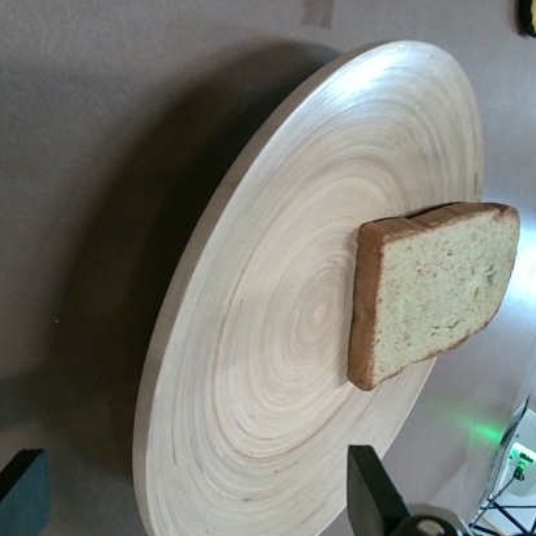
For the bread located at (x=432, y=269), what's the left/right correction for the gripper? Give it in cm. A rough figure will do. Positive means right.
+14
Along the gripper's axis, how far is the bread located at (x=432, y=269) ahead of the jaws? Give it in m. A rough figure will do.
0.17
